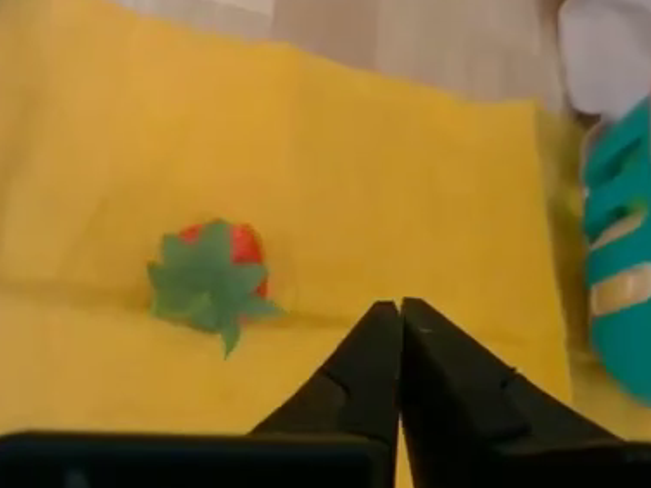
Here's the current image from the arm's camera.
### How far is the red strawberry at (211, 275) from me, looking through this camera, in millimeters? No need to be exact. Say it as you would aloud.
One hundred seventy-two millimetres.

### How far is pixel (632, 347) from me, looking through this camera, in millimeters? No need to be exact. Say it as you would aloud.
One hundred ninety-seven millimetres.

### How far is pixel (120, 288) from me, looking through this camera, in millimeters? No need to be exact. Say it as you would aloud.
One hundred eighty-one millimetres.

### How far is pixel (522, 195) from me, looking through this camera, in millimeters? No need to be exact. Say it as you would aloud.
Two hundred forty-four millimetres.

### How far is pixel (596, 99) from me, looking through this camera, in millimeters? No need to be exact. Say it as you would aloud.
Two hundred eighty-two millimetres.

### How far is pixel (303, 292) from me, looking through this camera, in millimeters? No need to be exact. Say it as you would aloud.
Two hundred two millimetres.

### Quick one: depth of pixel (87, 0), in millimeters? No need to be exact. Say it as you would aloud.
Two hundred six millimetres.

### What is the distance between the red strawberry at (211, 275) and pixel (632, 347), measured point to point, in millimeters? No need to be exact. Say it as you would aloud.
One hundred fifty millimetres.

